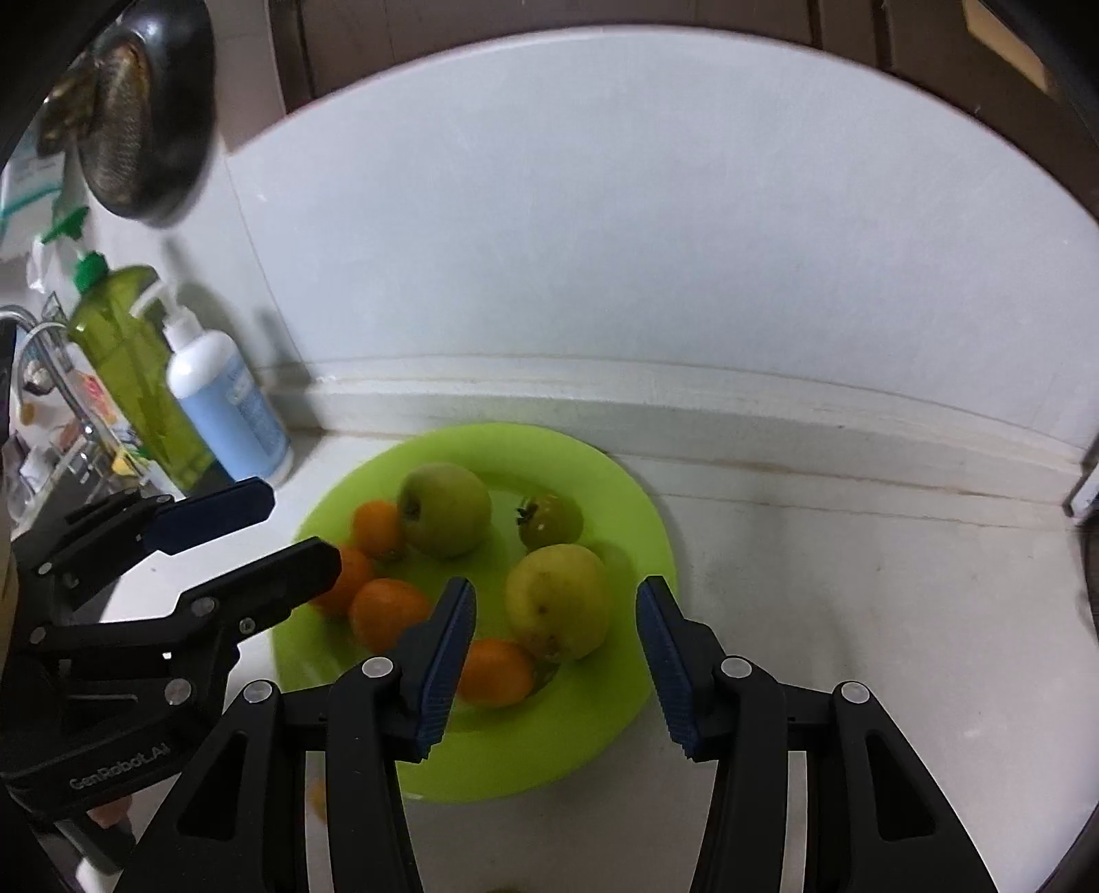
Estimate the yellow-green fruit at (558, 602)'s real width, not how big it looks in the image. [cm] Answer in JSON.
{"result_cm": 4.2}

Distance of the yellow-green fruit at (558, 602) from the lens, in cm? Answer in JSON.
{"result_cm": 15.5}

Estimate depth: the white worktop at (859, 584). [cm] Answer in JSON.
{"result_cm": 18.9}

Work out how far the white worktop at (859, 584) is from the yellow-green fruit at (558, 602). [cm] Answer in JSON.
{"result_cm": 17.5}

